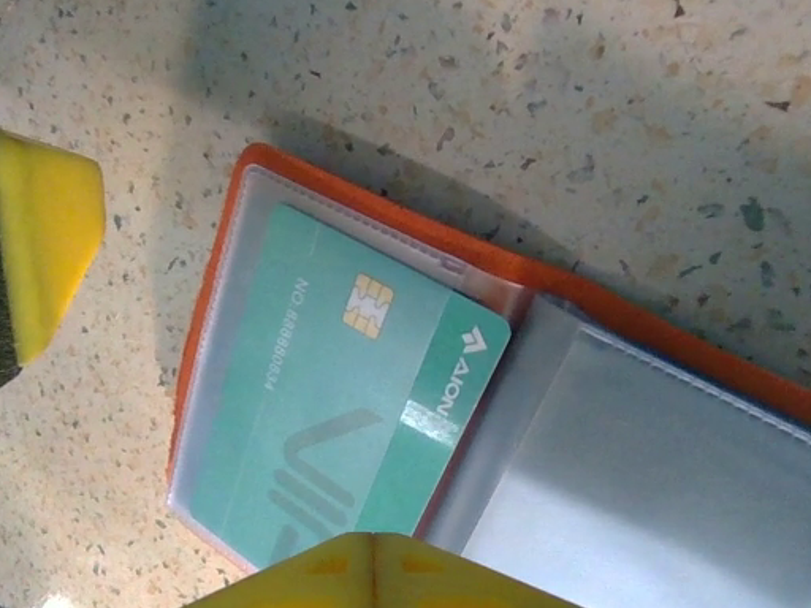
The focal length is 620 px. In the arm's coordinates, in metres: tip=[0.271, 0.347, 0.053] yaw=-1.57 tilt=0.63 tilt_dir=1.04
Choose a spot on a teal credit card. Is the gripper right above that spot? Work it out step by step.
Teal credit card: pixel (342, 409)
Where the gripper would land: (456, 497)
Offset right in the picture: about -0.025 m
Offset up in the picture: about 0.014 m
Picture right, in the arm's axes = (cos(yaw), sin(yaw)) = (cos(-1.57), sin(-1.57)) = (0.001, -1.000)
Picture up, in the arm's axes = (-sin(yaw), cos(yaw)) = (1.000, 0.001)
Move = offset right * picture right + offset up * picture up = -0.025 * (0.001, -1.000) + 0.014 * (1.000, 0.001) = (0.014, 0.025) m
Goal = tip + move = (0.271, 0.347) + (0.014, 0.025) = (0.285, 0.372) m
Distance to move = sqrt(0.014^2 + 0.025^2) = 0.029 m
Lined up (within 0.02 m)? 0.029 >= 0.02, so no
